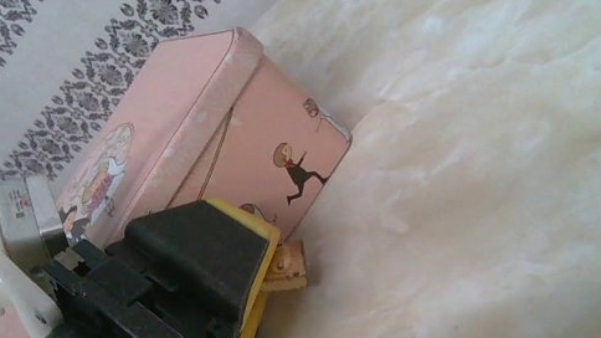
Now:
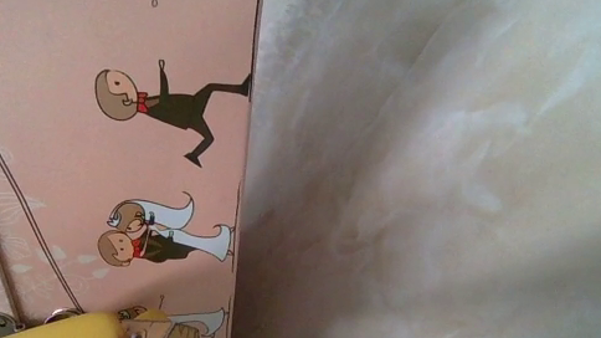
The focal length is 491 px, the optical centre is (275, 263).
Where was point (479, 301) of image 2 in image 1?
[394, 287]
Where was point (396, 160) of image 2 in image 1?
[330, 201]
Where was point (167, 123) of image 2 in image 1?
moved
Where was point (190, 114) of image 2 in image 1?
moved
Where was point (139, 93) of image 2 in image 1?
moved
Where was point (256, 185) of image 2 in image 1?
hidden
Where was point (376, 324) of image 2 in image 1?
[313, 314]
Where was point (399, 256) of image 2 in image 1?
[332, 265]
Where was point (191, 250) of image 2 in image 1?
moved
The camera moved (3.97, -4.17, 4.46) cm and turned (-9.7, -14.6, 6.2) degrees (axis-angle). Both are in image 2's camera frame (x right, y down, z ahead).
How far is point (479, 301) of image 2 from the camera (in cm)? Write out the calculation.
Same point in image 1: (394, 287)
Lens distortion: small
Without the rotation = (394, 287) rotated by (9.7, 14.6, -6.2) degrees = (538, 180)
Parallax in y = 180 - 301 = -121 px
Pixels from centre = 180 - 263 = -83 px
Depth = (focal length * move down - pixels from centre * move ahead) / parallax = (491 * (-4.17) - (-83) * 4.46) / (-121) = (-2047.47 - (-370.18)) / (-121) = -1677.29 / (-121) = 13.9 cm
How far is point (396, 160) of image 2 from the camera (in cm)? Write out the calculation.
Same point in image 1: (330, 201)
Lens distortion: small
Without the rotation = (330, 201) rotated by (9.7, 14.6, -6.2) degrees = (456, 93)
Parallax in y = 93 - 160 = -67 px
Pixels from centre = 93 - 263 = -170 px
Depth = (focal length * move down - pixels from centre * move ahead) / parallax = (491 * (-4.17) - (-170) * 4.46) / (-67) = (-2047.47 - (-758.2)) / (-67) = -1289.27 / (-67) = 19.2 cm
